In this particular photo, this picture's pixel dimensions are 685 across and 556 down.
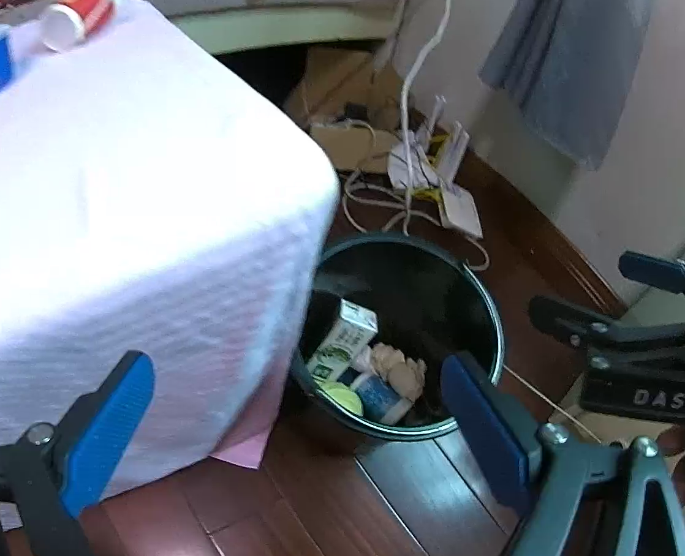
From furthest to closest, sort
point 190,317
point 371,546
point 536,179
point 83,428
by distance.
point 536,179
point 371,546
point 190,317
point 83,428

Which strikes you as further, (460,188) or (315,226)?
(460,188)

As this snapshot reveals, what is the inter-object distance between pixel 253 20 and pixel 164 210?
0.70 meters

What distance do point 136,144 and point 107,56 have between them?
16.3cm

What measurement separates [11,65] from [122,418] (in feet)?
1.11

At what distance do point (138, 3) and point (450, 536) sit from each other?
890mm

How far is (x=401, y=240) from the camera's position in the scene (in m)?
0.44

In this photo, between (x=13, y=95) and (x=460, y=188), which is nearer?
(x=13, y=95)

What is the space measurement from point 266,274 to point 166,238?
58 mm

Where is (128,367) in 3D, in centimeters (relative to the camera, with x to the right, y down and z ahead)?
(-6.0, 2.7, 9.3)

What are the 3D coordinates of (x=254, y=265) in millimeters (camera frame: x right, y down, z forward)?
(-42, -6, 177)

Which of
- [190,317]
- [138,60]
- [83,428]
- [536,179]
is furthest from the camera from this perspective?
[536,179]

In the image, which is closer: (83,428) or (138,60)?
(83,428)

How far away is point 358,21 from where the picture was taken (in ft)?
2.61

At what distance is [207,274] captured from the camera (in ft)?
0.52

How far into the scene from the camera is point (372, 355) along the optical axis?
0.57 meters

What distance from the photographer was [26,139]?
15.8 cm

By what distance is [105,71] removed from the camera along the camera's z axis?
21.5cm

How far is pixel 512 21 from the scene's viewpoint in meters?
0.52

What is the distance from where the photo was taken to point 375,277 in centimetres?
49.4

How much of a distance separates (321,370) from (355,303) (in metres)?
0.11

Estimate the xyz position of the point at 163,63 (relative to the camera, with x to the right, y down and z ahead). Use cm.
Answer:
(-13.3, -16.4, 22.9)

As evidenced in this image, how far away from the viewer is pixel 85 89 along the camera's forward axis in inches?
7.73
